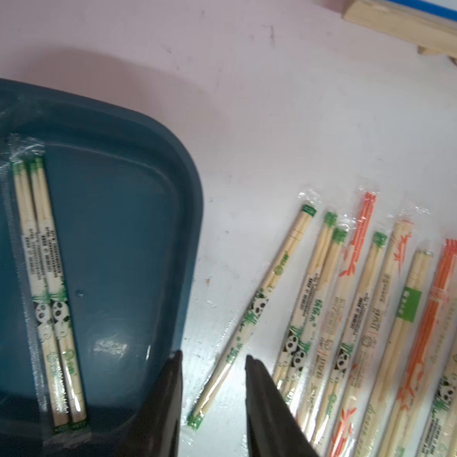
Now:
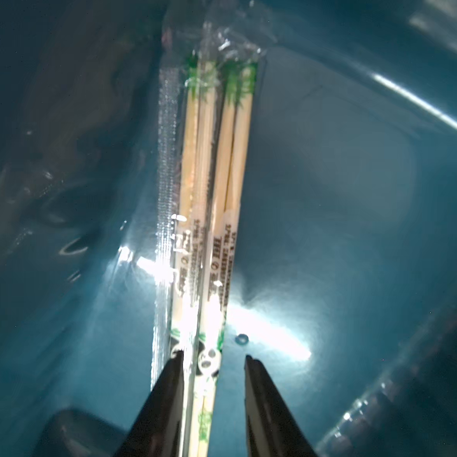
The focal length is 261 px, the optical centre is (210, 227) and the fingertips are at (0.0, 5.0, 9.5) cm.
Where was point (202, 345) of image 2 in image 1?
[53, 301]
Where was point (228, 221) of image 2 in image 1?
[46, 225]
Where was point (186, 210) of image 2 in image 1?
[24, 226]
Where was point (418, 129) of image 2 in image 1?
[121, 164]
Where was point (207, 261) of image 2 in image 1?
[41, 249]
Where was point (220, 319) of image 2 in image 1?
[59, 281]
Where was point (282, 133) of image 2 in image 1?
[62, 179]
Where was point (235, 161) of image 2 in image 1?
[43, 195]
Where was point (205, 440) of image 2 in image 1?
[74, 373]
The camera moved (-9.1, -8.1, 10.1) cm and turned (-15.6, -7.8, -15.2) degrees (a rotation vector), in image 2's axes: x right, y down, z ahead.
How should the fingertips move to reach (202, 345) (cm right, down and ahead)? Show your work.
In image 1: (53, 301)
Lens distortion: small
With the camera's turn undone = (53, 301) rotated by (15.6, 7.8, 15.2) degrees = (97, 191)
Parallax in y = 191 - 345 = -154 px
Pixels from centre = 191 - 227 = -36 px
Depth = (focal length * move down - pixels from centre * move ahead) / parallax = (261 * (-8.1) - (-36) * 10.1) / (-154) = (-2114.1 - (-363.6)) / (-154) = -1750.5 / (-154) = 11.4 cm
Right of the camera: about -0.3 cm
Down from the camera: about 4.9 cm
From the fingertips = (right, down, depth) - fingertips = (-0.3, 4.9, 11.4) - (0.0, 5.0, 9.5) = (-0.3, -0.1, 1.9) cm
Between the fingers? no
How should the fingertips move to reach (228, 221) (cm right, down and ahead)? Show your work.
In image 1: (46, 225)
Lens distortion: small
With the camera's turn undone = (46, 225) rotated by (15.6, 7.8, 15.2) degrees = (99, 117)
Parallax in x = 99 - 228 = -129 px
Pixels from centre = 99 - 210 = -111 px
Depth = (focal length * move right - pixels from centre * move ahead) / parallax = (261 * (-9.1) - (-111) * 10.1) / (-129) = (-2375.1 - (-1121.1)) / (-129) = -1254 / (-129) = 9.7 cm
Right of the camera = (x - centre x) * depth / focal length = (228 - 210) * 9.7 / 261 = 0.7 cm
Down from the camera = (y - centre y) * depth / focal length = (221 - 227) * 9.7 / 261 = -0.2 cm
From the fingertips = (right, down, depth) - fingertips = (0.7, -0.2, 9.7) - (0.0, 5.0, 9.5) = (0.7, -5.2, 0.2) cm
Between the fingers? no
